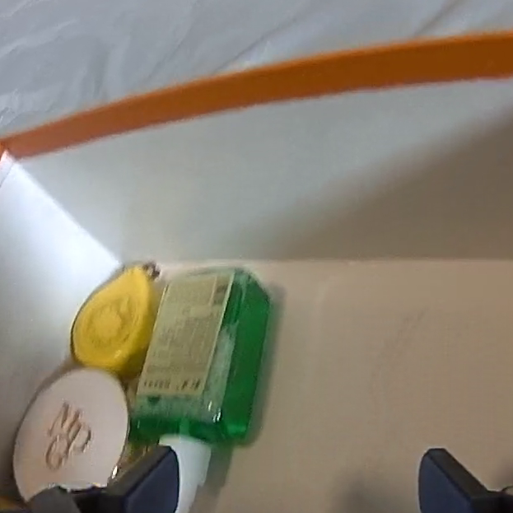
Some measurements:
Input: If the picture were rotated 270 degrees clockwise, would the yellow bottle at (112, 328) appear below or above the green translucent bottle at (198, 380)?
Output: below
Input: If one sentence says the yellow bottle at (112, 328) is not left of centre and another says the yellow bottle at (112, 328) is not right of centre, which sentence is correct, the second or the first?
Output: the second
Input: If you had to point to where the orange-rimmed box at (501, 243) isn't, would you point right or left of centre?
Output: left
